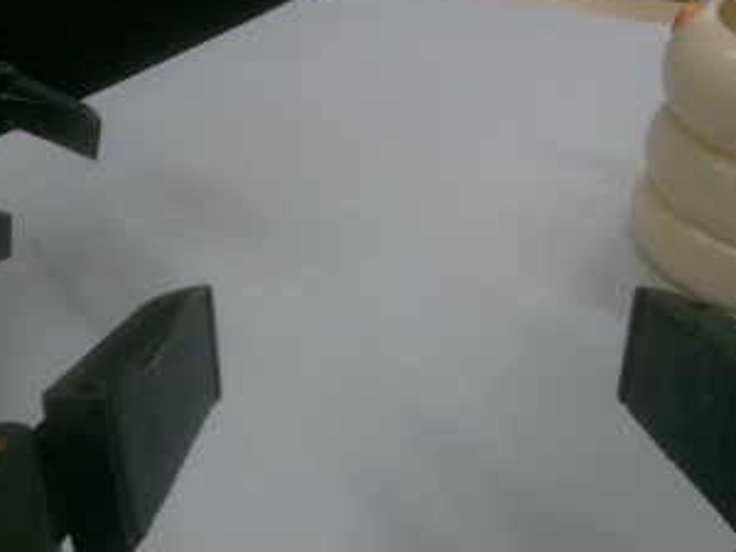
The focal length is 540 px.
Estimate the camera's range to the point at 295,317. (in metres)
Somewhere near 0.247 m.
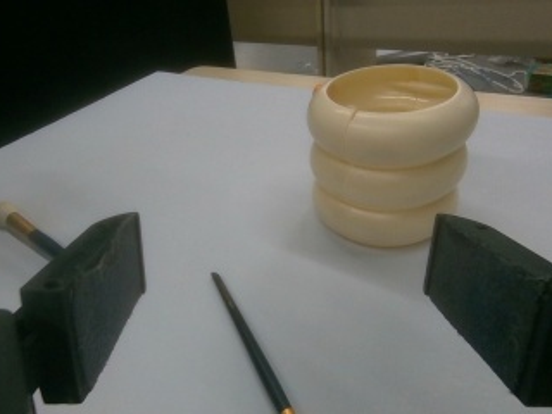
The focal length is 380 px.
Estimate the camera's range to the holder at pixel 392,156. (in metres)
Somewhere near 0.216 m.
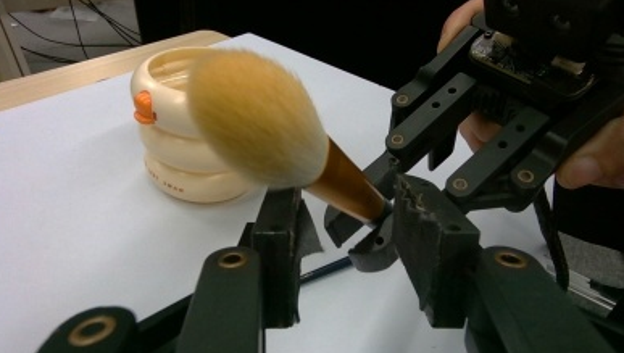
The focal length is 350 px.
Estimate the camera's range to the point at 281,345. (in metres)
Somewhere near 0.215 m.
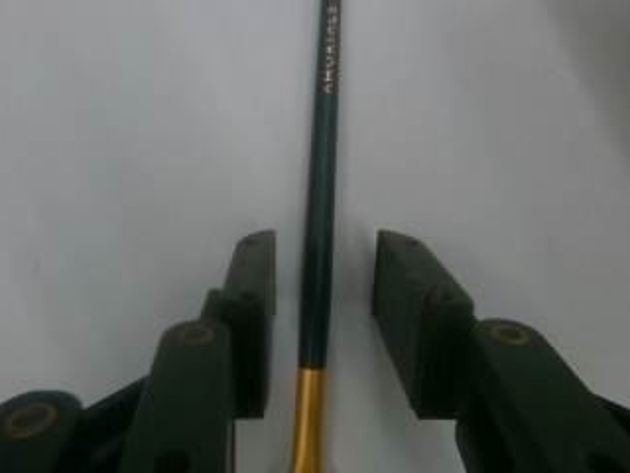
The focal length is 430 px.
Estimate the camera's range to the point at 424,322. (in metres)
Somewhere near 0.072 m.
